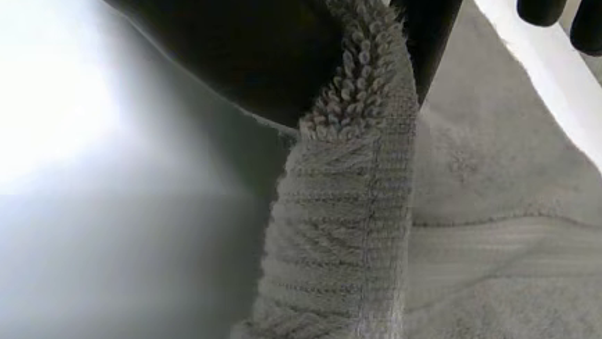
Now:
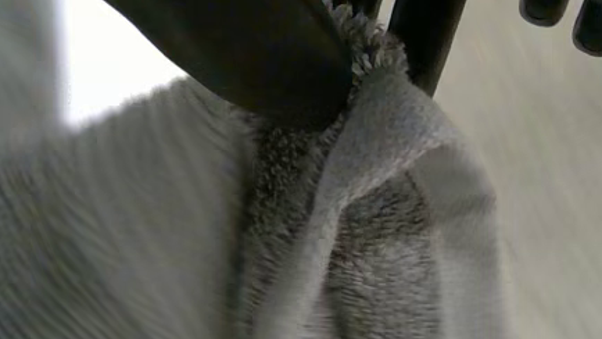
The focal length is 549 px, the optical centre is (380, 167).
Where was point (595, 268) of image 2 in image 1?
out of view
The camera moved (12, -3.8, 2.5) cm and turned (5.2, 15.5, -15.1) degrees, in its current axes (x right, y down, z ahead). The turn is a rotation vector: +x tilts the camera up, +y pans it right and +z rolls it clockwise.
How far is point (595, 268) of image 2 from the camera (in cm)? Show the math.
Match in image 1: out of view, so can't triangulate
Estimated depth ≈ 59.0 cm
